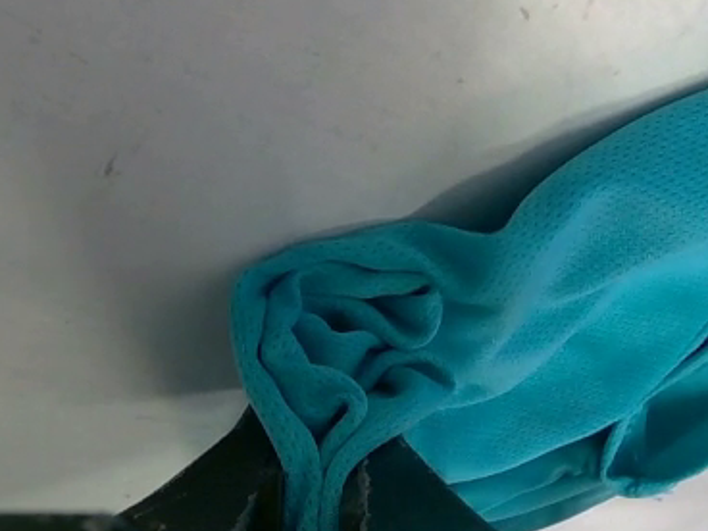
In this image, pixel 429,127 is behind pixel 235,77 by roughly 21 mm.
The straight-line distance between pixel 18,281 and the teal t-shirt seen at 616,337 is 124 mm.
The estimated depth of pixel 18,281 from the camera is 103 mm.
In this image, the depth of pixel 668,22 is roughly 118 mm.
